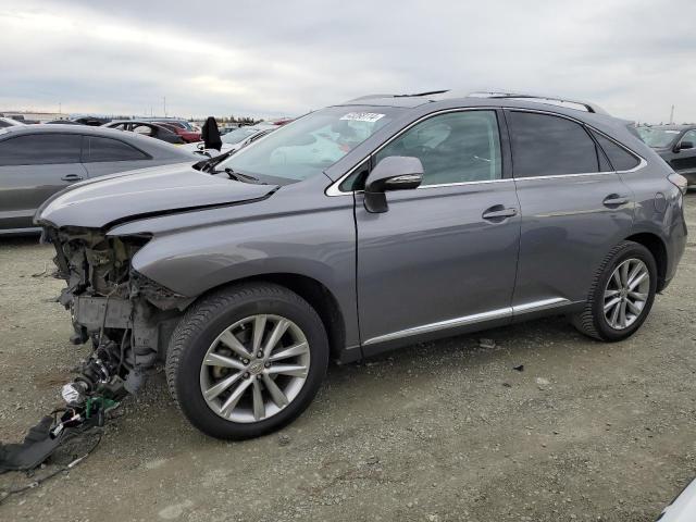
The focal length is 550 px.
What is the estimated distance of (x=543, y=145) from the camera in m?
3.71

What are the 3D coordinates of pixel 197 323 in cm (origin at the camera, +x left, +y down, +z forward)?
(71, 29, 259)

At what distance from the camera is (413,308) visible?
3184mm

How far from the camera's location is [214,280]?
2.61m

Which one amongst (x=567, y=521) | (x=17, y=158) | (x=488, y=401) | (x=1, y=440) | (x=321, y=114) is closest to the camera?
(x=567, y=521)

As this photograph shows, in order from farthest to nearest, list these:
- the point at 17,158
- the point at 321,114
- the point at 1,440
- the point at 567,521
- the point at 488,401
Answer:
the point at 17,158 > the point at 321,114 > the point at 488,401 > the point at 1,440 > the point at 567,521

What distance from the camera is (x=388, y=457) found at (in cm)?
276

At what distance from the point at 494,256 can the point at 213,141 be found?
16.1 feet

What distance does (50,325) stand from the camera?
4.27 meters

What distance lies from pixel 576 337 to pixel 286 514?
2.89m

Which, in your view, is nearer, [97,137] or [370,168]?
[370,168]

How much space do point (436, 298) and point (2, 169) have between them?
18.4 feet

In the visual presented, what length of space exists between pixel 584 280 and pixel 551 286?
32cm

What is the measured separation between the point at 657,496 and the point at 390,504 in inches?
48.3

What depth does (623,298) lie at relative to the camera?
4141 millimetres

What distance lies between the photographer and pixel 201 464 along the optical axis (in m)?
2.68

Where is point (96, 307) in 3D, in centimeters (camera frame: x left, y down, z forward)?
(130, 24, 286)

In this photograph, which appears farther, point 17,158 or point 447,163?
point 17,158

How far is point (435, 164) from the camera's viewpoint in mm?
3285

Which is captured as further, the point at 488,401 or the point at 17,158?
the point at 17,158

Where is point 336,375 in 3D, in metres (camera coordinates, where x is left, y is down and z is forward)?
(0.07, 0.75, 3.62)

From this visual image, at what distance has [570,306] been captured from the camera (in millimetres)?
3898

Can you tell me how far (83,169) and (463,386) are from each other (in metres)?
5.41
